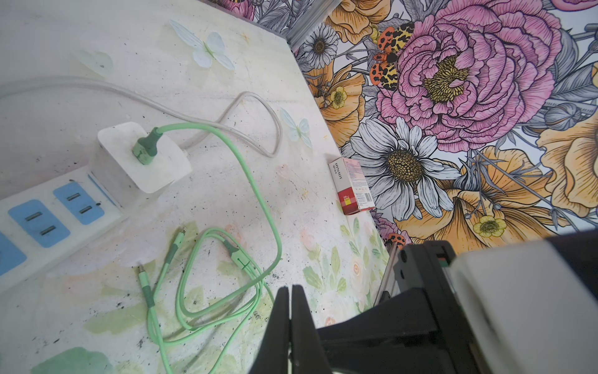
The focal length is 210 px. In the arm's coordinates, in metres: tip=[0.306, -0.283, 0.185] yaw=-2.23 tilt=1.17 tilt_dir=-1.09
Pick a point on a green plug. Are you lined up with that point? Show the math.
Green plug: pixel (146, 146)
Going straight down, the gripper lands at: (164, 306)
Offset right in the image ≈ -0.067 m
Offset up in the image ≈ 0.098 m
Image right, in the arm's axes = (cos(yaw), sin(yaw)) = (cos(-2.23), sin(-2.23)) = (-0.612, -0.790)
Image up, in the arm's axes = (-sin(yaw), cos(yaw)) = (0.790, -0.612)
Move = offset right · image right + offset up · image up = -0.067 · (-0.612, -0.790) + 0.098 · (0.790, -0.612) = (0.118, -0.007) m
Target = tip + move = (0.306, -0.283) + (0.118, -0.007) = (0.424, -0.290) m
Length of the move = √(0.118² + (-0.007)²) = 0.118 m
Lined up (within 0.02 m)? 0.118 ≥ 0.02, so no
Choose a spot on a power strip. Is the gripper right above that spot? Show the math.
Power strip: pixel (61, 213)
Going straight down, the gripper lands at: (164, 306)
Offset right in the image ≈ -0.096 m
Offset up in the image ≈ 0.056 m
Image right, in the arm's axes = (cos(yaw), sin(yaw)) = (cos(-2.23), sin(-2.23)) = (-0.612, -0.790)
Image up, in the arm's axes = (-sin(yaw), cos(yaw)) = (0.790, -0.612)
Move = offset right · image right + offset up · image up = -0.096 · (-0.612, -0.790) + 0.056 · (0.790, -0.612) = (0.103, 0.042) m
Target = tip + move = (0.306, -0.283) + (0.103, 0.042) = (0.409, -0.241) m
Length of the move = √(0.103² + 0.042²) = 0.111 m
Lined up (within 0.02 m)? 0.111 ≥ 0.02, so no
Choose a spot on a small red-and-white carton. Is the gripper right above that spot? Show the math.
Small red-and-white carton: pixel (352, 187)
Going straight down, the gripper lands at: (164, 306)
Offset right in the image ≈ 0.346 m
Offset up in the image ≈ 0.241 m
Image right, in the arm's axes = (cos(yaw), sin(yaw)) = (cos(-2.23), sin(-2.23)) = (-0.612, -0.790)
Image up, in the arm's axes = (-sin(yaw), cos(yaw)) = (0.790, -0.612)
Move = offset right · image right + offset up · image up = 0.346 · (-0.612, -0.790) + 0.241 · (0.790, -0.612) = (-0.021, -0.421) m
Target = tip + move = (0.306, -0.283) + (-0.021, -0.421) = (0.285, -0.704) m
Length of the move = √((-0.021)² + (-0.421)²) = 0.422 m
Lined up (within 0.02 m)? 0.422 ≥ 0.02, so no
